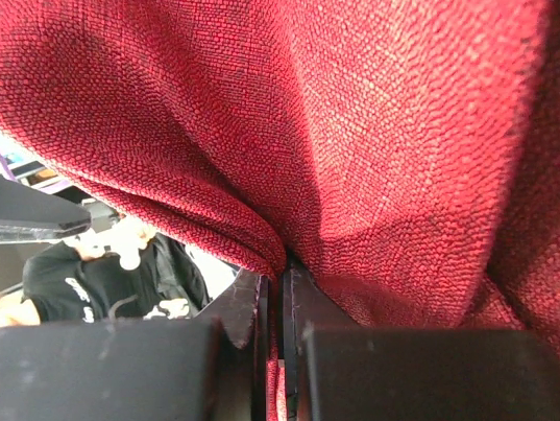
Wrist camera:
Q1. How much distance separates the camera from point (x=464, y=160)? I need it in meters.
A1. 0.06

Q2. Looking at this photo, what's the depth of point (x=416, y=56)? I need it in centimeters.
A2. 6

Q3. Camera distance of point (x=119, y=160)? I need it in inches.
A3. 4

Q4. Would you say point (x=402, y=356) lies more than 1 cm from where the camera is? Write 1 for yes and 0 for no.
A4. 1

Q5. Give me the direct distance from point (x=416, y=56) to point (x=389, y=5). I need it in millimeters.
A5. 10

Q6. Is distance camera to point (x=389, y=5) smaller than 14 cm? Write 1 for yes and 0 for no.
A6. 1

